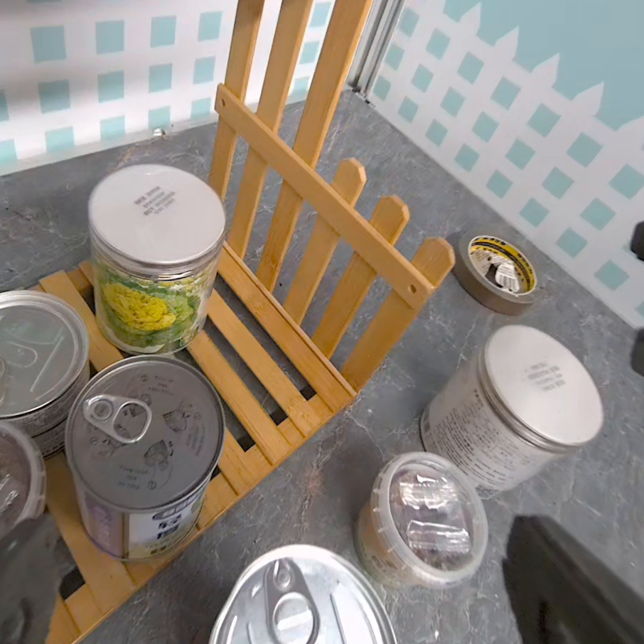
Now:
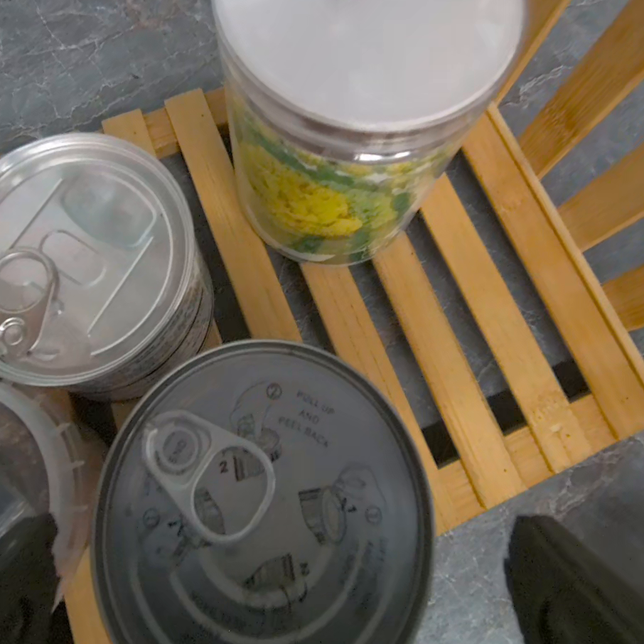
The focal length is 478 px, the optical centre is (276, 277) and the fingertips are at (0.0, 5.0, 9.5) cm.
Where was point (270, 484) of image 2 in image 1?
[149, 415]
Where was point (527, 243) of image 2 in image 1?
[272, 327]
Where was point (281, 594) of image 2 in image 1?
[161, 456]
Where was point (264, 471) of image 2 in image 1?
[145, 410]
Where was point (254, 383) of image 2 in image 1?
[134, 376]
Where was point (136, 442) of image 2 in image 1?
[80, 412]
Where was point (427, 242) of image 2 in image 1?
[218, 336]
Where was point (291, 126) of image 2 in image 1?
[133, 267]
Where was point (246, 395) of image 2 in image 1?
[131, 382]
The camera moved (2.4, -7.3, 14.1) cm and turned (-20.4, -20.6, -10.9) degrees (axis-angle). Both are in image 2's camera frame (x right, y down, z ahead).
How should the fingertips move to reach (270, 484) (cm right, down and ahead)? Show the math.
In image 1: (149, 415)
Lens distortion: small
Without the rotation = (149, 415) rotated by (20.4, 20.6, 10.9) degrees = (319, 230)
Disparity in y = 230 - 484 = -254 px
Pixels from centre = 230 - 277 = -47 px
Depth = (focal length * move down - pixels from centre * move ahead) / disparity = (478 * (-7.3) - (-47) * 14.1) / (-254) = (-3489.4 - (-662.7)) / (-254) = -2826.7 / (-254) = 11.1 cm
Right of the camera: about -0.1 cm
Down from the camera: about 4.5 cm
From the fingertips = (right, down, depth) - fingertips = (-0.1, 4.5, 11.1) - (0.0, 5.0, 9.5) = (-0.1, -0.5, 1.6) cm
If I closed now, would that point be between the fingertips? no
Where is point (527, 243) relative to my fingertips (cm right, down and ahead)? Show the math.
In image 1: (272, 327)
Lens distortion: small, but non-square pixels can throw off triangulation
Estimated depth: about 21.6 cm
Right of the camera = (x - centre x) * depth / focal length = (527 - 276) * 21.6 / 478 = 11.3 cm
Down from the camera = (y - centre y) * depth / focal length = (243 - 277) * 21.6 / 478 = -1.5 cm
From the fingertips = (right, down, depth) - fingertips = (11.3, -1.5, 21.6) - (0.0, 5.0, 9.5) = (11.3, -6.5, 12.1) cm
If I closed now, would that point be between the fingertips? no
